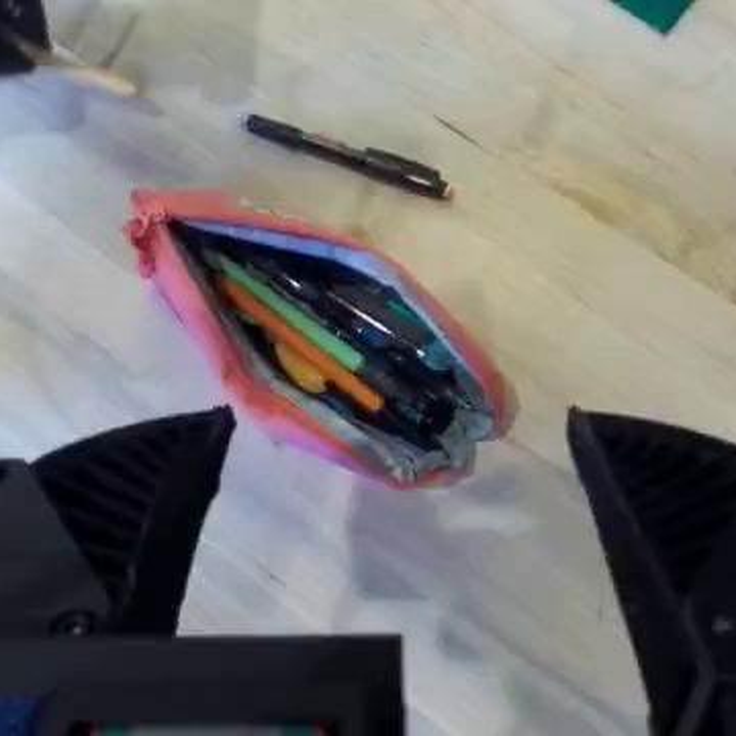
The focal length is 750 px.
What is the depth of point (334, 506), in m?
0.428
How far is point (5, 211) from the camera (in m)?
0.471
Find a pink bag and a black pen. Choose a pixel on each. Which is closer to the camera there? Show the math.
Pink bag: at (176, 215), depth: about 35.9 cm
Black pen: at (373, 162), depth: about 43.9 cm
Comparison: 35.9 < 43.9
Closer: pink bag
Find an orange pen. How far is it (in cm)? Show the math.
Pixel: (340, 377)
Opposite edges: (219, 280), (379, 407)
Size in pixels = sqrt((379 - 219)^2 + (407 - 280)^2) = 204 px
Actual size: about 11.3 cm
Depth = focal length * actual size / size in pixels = 750 * 11.3 / 204 = 41.5 cm
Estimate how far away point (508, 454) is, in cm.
41.9
